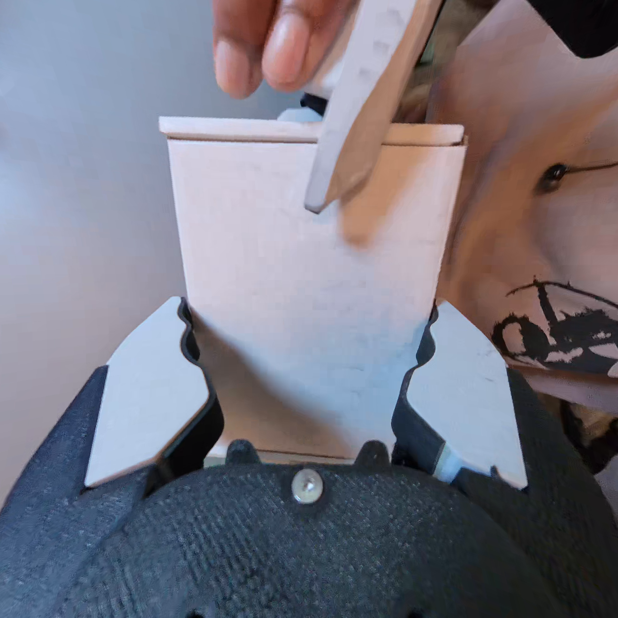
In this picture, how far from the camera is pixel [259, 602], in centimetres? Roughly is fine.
4 cm
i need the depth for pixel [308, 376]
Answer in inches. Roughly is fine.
5 in
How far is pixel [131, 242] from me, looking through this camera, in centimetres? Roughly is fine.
19 cm
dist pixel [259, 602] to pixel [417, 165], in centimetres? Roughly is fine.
11 cm
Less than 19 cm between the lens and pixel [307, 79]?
yes
